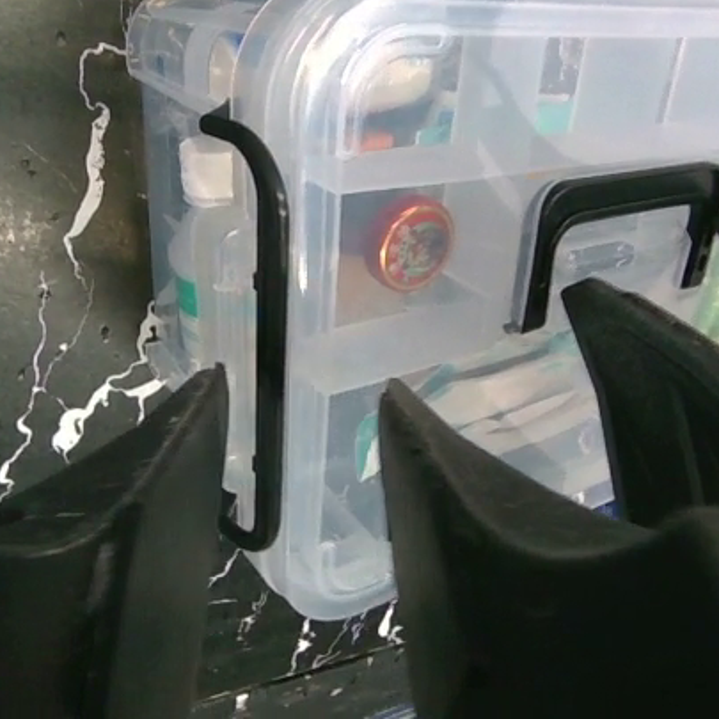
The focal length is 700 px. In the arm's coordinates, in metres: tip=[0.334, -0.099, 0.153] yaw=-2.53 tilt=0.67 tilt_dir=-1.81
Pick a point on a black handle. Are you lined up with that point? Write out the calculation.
Black handle: pixel (698, 185)
Spot straight below the gripper: (287, 374)
Offset right in the picture ≈ 0.130 m
Offset up in the picture ≈ 0.026 m
Picture right, in the arm's axes = (cos(yaw), sin(yaw)) = (cos(-2.53), sin(-2.53)) = (-0.819, -0.574)
Picture up, in the arm's axes = (-sin(yaw), cos(yaw)) = (0.574, -0.819)
Move = offset right × picture right + offset up × picture up = 0.130 × (-0.819, -0.574) + 0.026 × (0.574, -0.819) = (-0.092, -0.096) m
Goal = tip + move = (0.334, -0.099) + (-0.092, -0.096) = (0.242, -0.195) m
Length of the move = √((-0.092)² + (-0.096)²) = 0.133 m
Lined up (within 0.02 m)? 0.133 ≥ 0.02, so no
